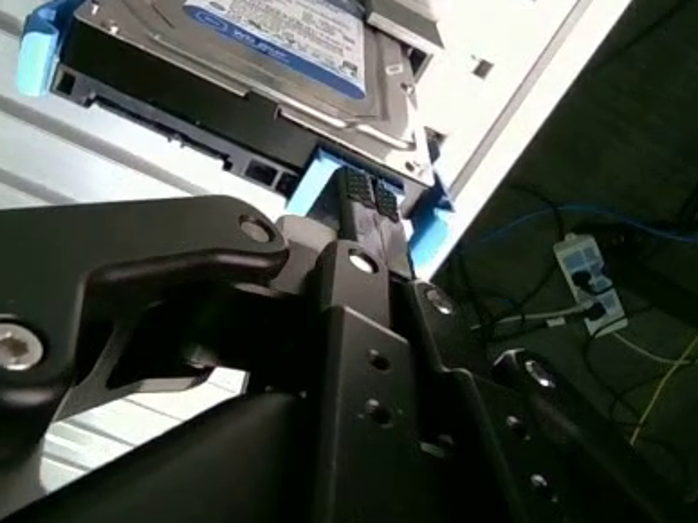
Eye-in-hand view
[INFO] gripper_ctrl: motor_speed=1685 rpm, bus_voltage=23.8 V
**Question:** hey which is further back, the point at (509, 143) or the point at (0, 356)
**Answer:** the point at (509, 143)

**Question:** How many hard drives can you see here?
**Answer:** There is one hard drive.

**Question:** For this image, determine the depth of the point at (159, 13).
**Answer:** about 18.8 centimetres

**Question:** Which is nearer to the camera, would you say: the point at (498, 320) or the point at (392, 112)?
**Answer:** the point at (392, 112)

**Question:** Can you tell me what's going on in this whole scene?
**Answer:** A black robotic gripper is reaching towards a hard drive that has blue pieces at its corners, above a pale, brightly lit surface. Off to the right is a dark area with tangled cables and a white power strip.

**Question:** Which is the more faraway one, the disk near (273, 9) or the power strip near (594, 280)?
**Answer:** the power strip

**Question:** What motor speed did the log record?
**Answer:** The log recorded a motor speed of 1685 rpm.

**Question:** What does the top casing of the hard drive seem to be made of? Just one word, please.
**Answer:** Metal

